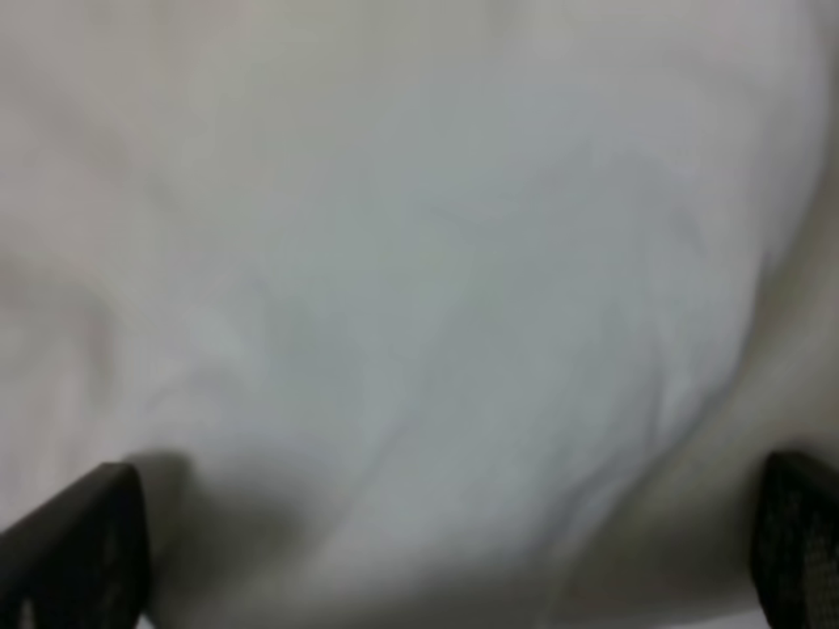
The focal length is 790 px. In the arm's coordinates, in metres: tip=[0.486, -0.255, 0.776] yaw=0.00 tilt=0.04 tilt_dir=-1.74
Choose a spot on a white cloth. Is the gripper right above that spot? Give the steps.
White cloth: pixel (412, 265)
Going straight down, the gripper lands at: (446, 509)
Gap right in the image ≈ -0.005 m
Gap up in the image ≈ 0.035 m
Image right, in the arm's axes = (cos(yaw), sin(yaw)) = (cos(0.00), sin(0.00)) = (1.000, 0.000)
Image up, in the arm's axes = (-sin(yaw), cos(yaw)) = (0.000, 1.000)
Move = gap right · image right + gap up · image up = -0.005 · (1.000, 0.000) + 0.035 · (0.000, 1.000) = (-0.005, 0.035) m
Goal = tip + move = (0.486, -0.255) + (-0.005, 0.035) = (0.481, -0.220) m
Distance to move = √((-0.005)² + 0.035²) = 0.035 m
Lined up (within 0.02 m)? 0.035 ≥ 0.02, so no
